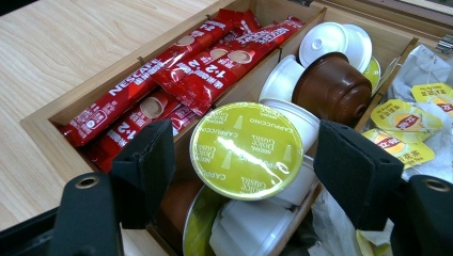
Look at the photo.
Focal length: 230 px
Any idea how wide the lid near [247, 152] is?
about 5.2 cm

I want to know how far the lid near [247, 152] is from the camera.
about 10.6 cm

